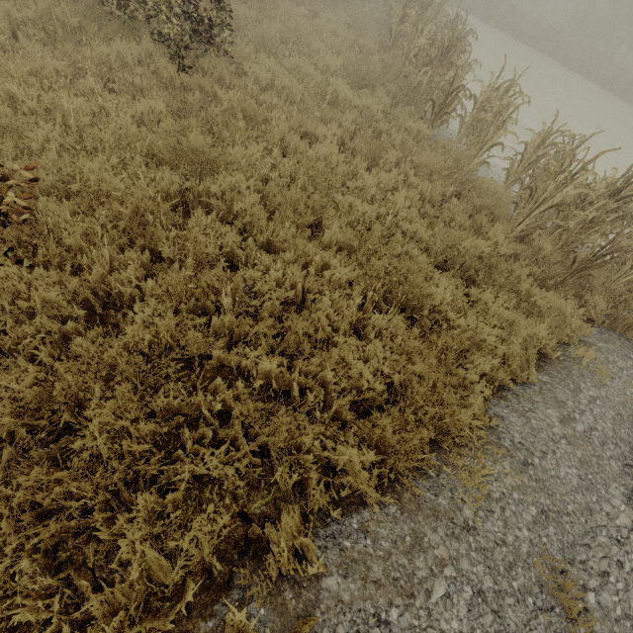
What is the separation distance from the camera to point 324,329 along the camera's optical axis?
3.68 m

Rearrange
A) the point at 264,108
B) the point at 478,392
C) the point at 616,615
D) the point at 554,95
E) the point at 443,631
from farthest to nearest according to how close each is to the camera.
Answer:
1. the point at 554,95
2. the point at 264,108
3. the point at 478,392
4. the point at 616,615
5. the point at 443,631

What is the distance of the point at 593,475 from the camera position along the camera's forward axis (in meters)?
3.19

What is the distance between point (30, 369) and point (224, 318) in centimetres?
151

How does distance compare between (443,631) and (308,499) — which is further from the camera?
(308,499)

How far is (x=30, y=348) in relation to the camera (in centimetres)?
255

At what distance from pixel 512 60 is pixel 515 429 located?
1223 inches

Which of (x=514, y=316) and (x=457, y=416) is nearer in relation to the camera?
(x=457, y=416)

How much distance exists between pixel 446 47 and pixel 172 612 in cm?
1163

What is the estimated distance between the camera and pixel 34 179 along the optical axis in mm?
2799

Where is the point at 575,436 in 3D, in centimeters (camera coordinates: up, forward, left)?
(-130, 342, -279)

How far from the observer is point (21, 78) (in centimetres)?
403

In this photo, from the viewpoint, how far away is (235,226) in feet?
13.9

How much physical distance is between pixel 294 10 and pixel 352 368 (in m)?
12.3

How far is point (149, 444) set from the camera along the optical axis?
2.42 meters

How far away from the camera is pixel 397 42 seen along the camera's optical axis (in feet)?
33.2

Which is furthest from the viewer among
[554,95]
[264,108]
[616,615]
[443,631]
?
[554,95]

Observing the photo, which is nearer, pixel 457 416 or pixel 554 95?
pixel 457 416

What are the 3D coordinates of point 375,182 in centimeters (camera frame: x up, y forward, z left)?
(229, 540, -100)

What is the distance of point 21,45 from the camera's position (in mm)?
4918

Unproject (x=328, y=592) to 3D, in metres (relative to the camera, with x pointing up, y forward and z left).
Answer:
(-1.84, 2.10, -0.08)

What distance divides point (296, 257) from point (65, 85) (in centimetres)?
423
